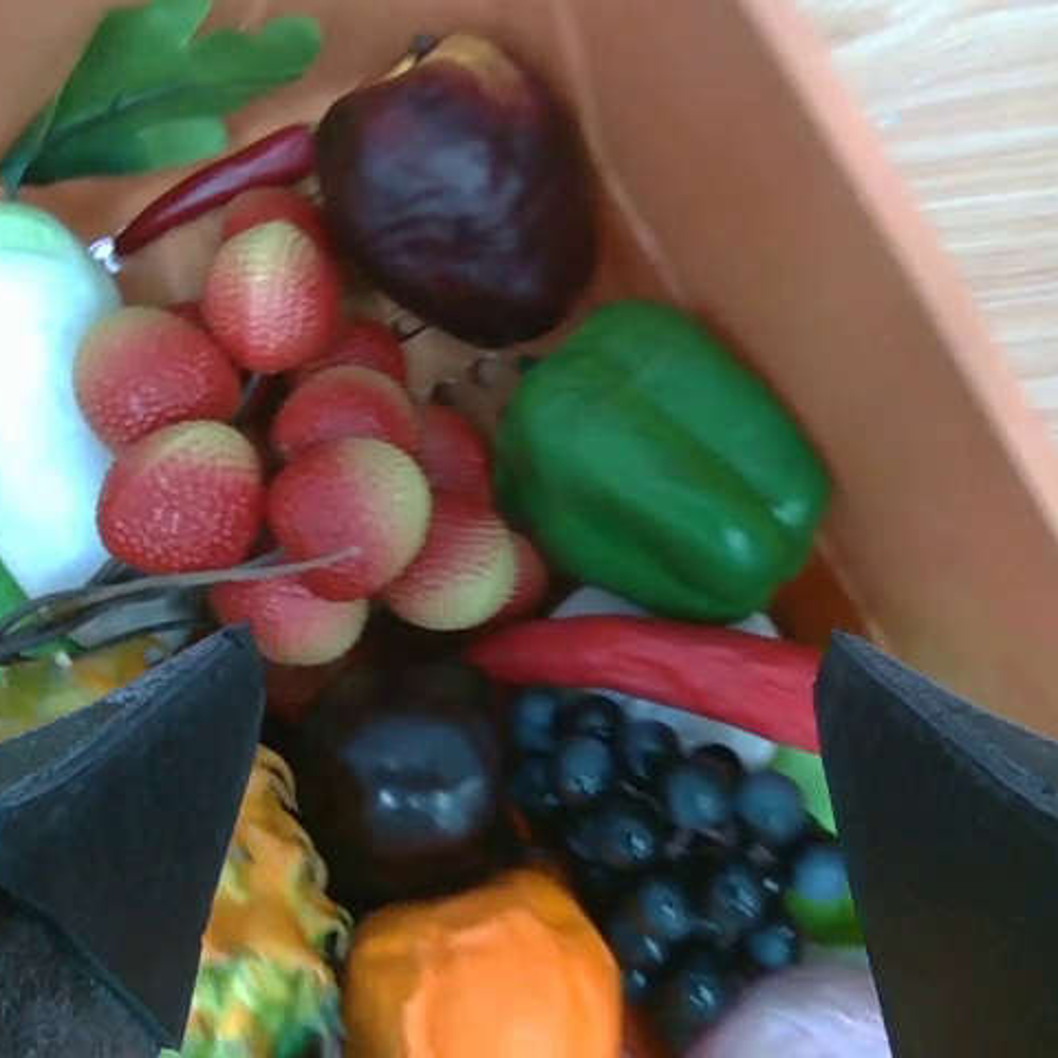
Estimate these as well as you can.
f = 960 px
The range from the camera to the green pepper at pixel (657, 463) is 24 centimetres.
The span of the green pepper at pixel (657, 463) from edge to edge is 8 centimetres.
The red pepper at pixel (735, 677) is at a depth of 24 centimetres.
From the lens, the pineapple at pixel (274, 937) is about 19 centimetres away.
